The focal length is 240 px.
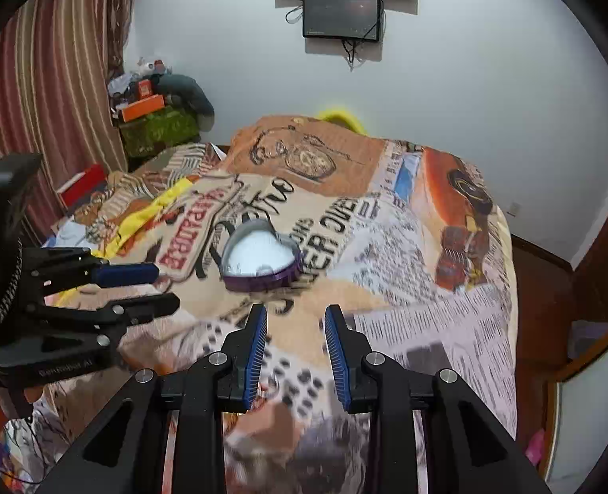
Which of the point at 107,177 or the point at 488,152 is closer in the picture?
the point at 107,177

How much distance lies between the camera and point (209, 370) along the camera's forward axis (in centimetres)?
6.8

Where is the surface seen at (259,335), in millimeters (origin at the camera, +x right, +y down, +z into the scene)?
(-18, 36, 94)

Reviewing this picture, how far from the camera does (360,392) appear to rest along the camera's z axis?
66mm

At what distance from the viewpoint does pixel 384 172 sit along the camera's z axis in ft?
2.075

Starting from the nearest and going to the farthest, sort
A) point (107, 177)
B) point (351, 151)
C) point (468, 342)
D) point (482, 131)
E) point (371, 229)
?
point (468, 342) < point (371, 229) < point (351, 151) < point (107, 177) < point (482, 131)

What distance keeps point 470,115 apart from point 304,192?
117.4cm

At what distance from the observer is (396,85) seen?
1.018 m

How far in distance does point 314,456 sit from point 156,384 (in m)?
0.151

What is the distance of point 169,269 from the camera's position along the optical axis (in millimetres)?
314

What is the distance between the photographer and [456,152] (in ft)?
3.682

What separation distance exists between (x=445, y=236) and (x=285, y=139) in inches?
18.20

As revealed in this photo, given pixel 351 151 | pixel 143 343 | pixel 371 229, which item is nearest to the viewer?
pixel 143 343

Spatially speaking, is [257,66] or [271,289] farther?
[257,66]

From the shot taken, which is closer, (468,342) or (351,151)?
(468,342)

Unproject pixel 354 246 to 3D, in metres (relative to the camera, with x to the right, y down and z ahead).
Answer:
(0.073, -0.002, 0.353)

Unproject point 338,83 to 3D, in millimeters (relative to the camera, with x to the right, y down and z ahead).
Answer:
(198, -902, 1131)

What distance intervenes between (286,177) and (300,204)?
11.6cm

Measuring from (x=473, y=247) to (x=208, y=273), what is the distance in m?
0.507

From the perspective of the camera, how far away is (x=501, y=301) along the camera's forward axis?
11.62 inches

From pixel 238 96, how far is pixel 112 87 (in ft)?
3.380

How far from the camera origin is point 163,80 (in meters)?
1.087

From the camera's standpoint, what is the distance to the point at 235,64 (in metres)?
1.200
